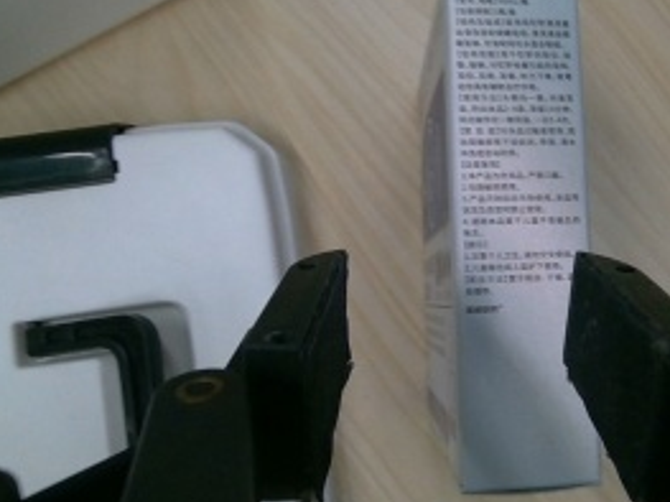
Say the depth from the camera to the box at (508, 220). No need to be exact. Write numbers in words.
Fourteen centimetres

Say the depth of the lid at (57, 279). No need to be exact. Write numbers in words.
Twenty centimetres

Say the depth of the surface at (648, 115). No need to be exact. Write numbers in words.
Twenty-two centimetres

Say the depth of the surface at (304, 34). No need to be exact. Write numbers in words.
Twenty-three centimetres

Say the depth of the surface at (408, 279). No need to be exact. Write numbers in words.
Twenty-two centimetres

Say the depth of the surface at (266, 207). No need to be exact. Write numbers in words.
Twenty centimetres

